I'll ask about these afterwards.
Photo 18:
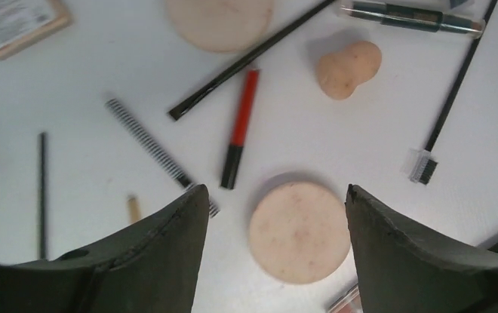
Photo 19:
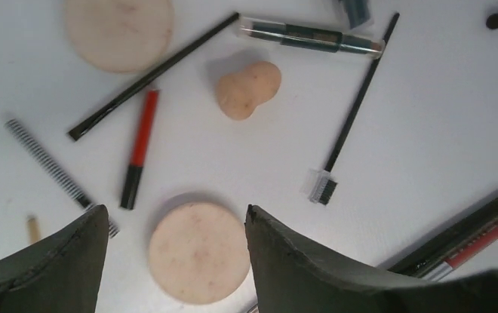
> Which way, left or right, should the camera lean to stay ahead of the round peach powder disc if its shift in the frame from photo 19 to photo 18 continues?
Right.
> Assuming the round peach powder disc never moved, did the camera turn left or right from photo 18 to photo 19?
Right.
